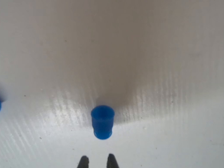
Input: Please check if the loose blue stopper at (102, 121)'s width goes beyond 40 mm. True or false?
Output: False
Input: Let me know the depth of the loose blue stopper at (102, 121).
Output: About 108 mm
Input: What's the span of the loose blue stopper at (102, 121) along its longest direction?
Output: About 26 mm
